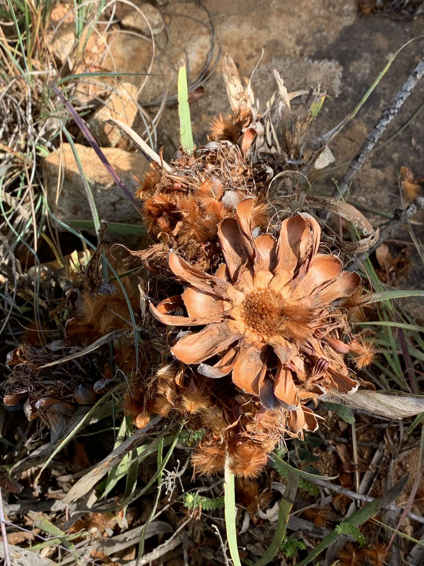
Between the rock at (95,180) and the green grass blade at (155,502), the distance is 17.1 centimeters.
Measured from the camera, the closer of the green grass blade at (155,502) and the flower center disc at (264,312) is the flower center disc.
The estimated distance from the flower center disc at (264,312) to the point at (314,352) is 2.2 centimeters.
Along the camera's viewing axis, the point at (418,133) is 37.6 centimeters out.
In this image, the depth of the point at (243,247) is roughly 25.3 centimeters.
